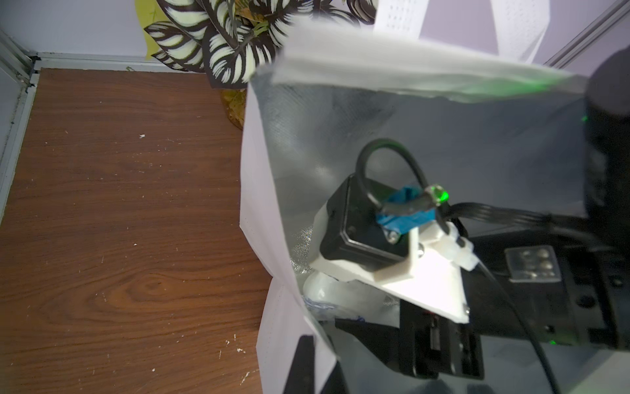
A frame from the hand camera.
Q: Not the pixel distance, the real one: how far is pixel 188,333 from pixel 167,144 in cm? Just the number.
A: 28.6
Q: how much further is pixel 179,62 than pixel 401,337 from the cam
(Unit: cm) Just the number.
A: 6.6
Q: In the actual world, pixel 401,337 is how far from pixel 405,329 in cm? Just the number.
A: 0.5
Q: How long would a straight line from pixel 213,38 to pixel 105,376 be in cm? Just the number.
A: 36.6
Q: depth of pixel 188,333
(Unit: cm) Just the number.
A: 29.3
Q: Give the range difference of pixel 213,38 relative to pixel 405,329. (Unit: cm) Just the number.
A: 4.3
